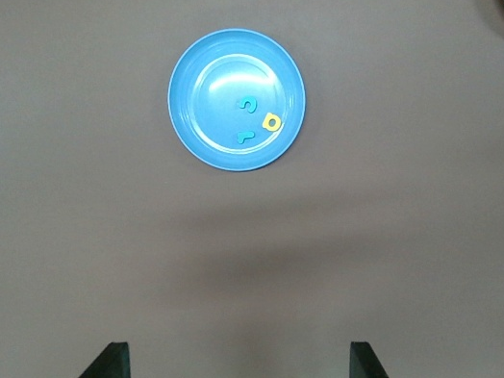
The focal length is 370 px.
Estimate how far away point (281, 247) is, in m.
0.613
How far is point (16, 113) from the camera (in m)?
0.567
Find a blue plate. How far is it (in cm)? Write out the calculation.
Location: (201, 100)
Edge pixels: (236, 29), (236, 171)
Apparent span = 171 - 29 = 142 px
Actual span: about 19.9 cm
Distance = focal length * actual span / apparent span = 370 * 19.9 / 142 = 51.9 cm
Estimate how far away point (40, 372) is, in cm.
68.1
